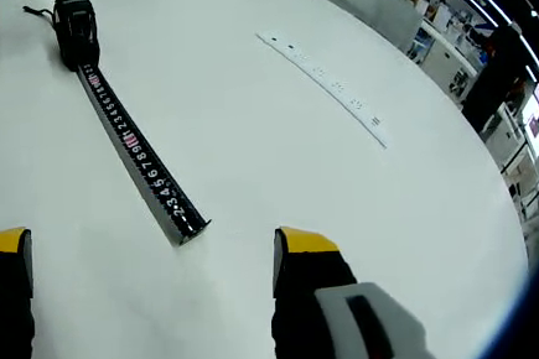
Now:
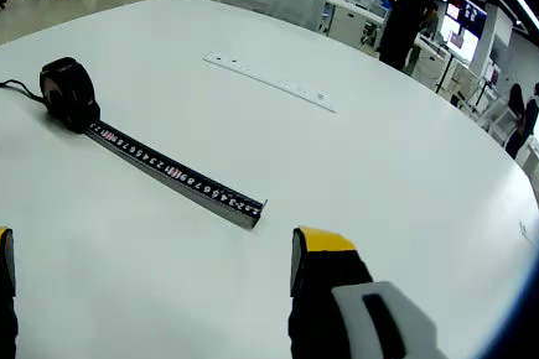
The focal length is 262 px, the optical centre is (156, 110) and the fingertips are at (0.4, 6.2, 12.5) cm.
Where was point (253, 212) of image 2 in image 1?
[189, 227]
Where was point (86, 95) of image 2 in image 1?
[89, 32]
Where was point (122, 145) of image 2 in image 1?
[99, 93]
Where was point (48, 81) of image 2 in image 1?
[57, 12]
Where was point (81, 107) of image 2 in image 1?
[80, 43]
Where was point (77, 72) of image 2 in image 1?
[82, 7]
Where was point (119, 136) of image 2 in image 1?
[102, 84]
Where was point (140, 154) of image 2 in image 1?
[111, 108]
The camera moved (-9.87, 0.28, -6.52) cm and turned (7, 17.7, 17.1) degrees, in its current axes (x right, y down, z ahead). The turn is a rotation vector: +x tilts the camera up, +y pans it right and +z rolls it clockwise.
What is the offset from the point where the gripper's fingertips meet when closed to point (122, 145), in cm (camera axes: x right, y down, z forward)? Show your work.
Match in image 1: (99, 93)
Lens distortion: small
With the camera's turn undone = (99, 93) rotated by (-7, -17.7, -17.1) degrees = (8, 158)
Disparity in x = 8 − 122 = -114 px
Pixels from centre = 8 − 156 = -148 px
Depth = (focal length × move right − pixels from centre × move ahead) / disparity = (262 × (-9.87) − (-148) × (-6.52)) / (-114) = (-2585.94 − 964.96) / (-114) = -3550.9 / (-114) = 31.1 cm
Right of the camera ≈ -4.2 cm
Down from the camera ≈ 4.2 cm
From the fingertips = (right, down, depth) − fingertips = (-4.2, 4.2, 31.1) − (0.4, 6.2, 12.5) = (-4.6, -2.0, 18.6) cm
Between the fingers? no
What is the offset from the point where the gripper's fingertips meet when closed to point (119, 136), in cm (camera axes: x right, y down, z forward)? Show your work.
Match in image 1: (102, 84)
Lens distortion: small
With the camera's turn undone = (102, 84) rotated by (-7, -17.7, -17.1) degrees = (9, 147)
Disparity in x = 9 − 119 = -110 px
Pixels from centre = 9 − 156 = -147 px
Depth = (focal length × move right − pixels from centre × move ahead) / disparity = (262 × (-9.87) − (-147) × (-6.52)) / (-110) = (-2585.94 − 958.44) / (-110) = -3544.38 / (-110) = 32.2 cm
Right of the camera = (x − centre x) × depth / focal length = (119 − 156) × 32.2 / 262 = -4.5 cm
Down from the camera = (y − centre y) × depth / focal length = (136 − 110) × 32.2 / 262 = 3.2 cm
From the fingertips = (right, down, depth) − fingertips = (-4.5, 3.2, 32.2) − (0.4, 6.2, 12.5) = (-4.9, -3.0, 19.7) cm
Between the fingers? no
